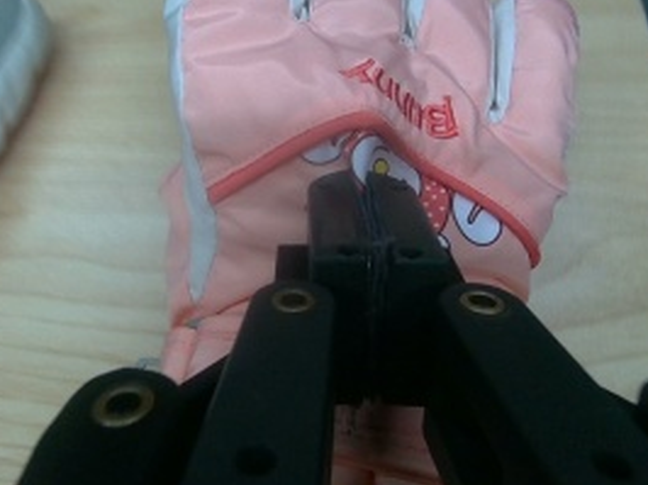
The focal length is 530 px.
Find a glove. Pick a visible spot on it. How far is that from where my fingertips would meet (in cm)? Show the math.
Where the fingertips would meet: pixel (345, 225), depth ≈ 11.2 cm
Glove: pixel (356, 67), depth ≈ 12.1 cm
Ahead = object depth - fingertip depth = 12.1 - 11.2 = 0.9 cm
Right of the fingertips ≈ 0.3 cm
Down from the fingertips ≈ -3.6 cm
Distance = √(ahead² + right² + down²) = √(0.9² + 0.3² + (-3.6)²) = 3.7 cm
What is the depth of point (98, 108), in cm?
19.8
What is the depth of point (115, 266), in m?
0.17
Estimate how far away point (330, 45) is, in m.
0.13
